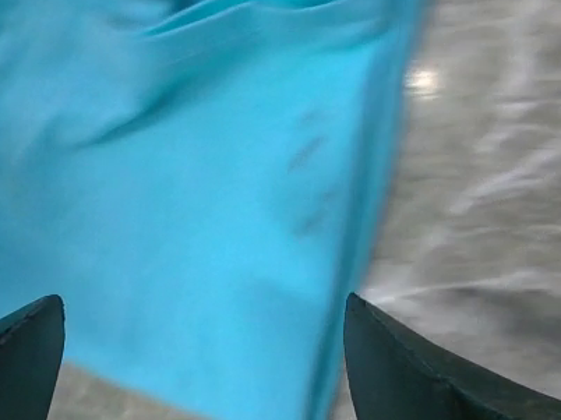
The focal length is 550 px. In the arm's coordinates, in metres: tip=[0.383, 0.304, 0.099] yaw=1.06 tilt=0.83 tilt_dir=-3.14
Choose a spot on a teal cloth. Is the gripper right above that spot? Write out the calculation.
Teal cloth: pixel (179, 91)
Going straight down, the gripper lands at: (294, 262)
Error right in the image ≈ -0.051 m
Error up in the image ≈ 0.065 m
Image right, in the arm's axes = (cos(yaw), sin(yaw)) = (cos(1.06), sin(1.06)) = (0.489, 0.872)
Image up, in the arm's axes = (-sin(yaw), cos(yaw)) = (-0.872, 0.489)
Move = error right · image right + error up · image up = -0.051 · (0.489, 0.872) + 0.065 · (-0.872, 0.489) = (-0.082, -0.013) m
New position = tip + move = (0.383, 0.304) + (-0.082, -0.013) = (0.301, 0.291) m
Length of the move = √((-0.082)² + (-0.013)²) = 0.083 m
Lined up (within 0.02 m)? 0.083 ≥ 0.02, so no
